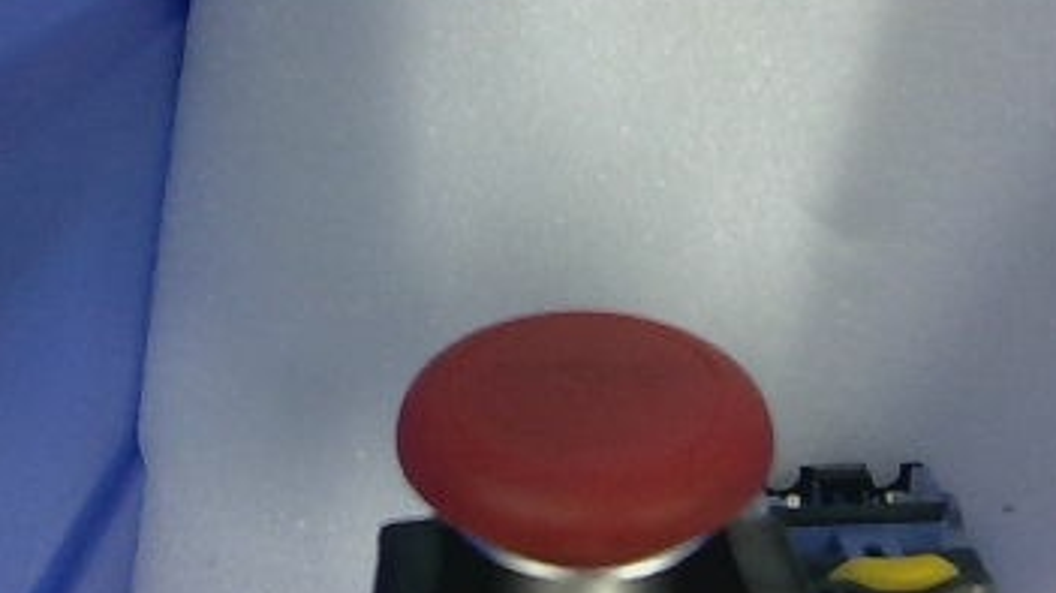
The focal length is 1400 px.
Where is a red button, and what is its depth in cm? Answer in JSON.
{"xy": [582, 440], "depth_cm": 15.1}
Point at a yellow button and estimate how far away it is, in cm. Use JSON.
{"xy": [925, 570], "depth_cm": 18.9}
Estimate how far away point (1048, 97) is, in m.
0.209
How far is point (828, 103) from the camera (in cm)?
21.1
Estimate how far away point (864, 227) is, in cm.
21.6
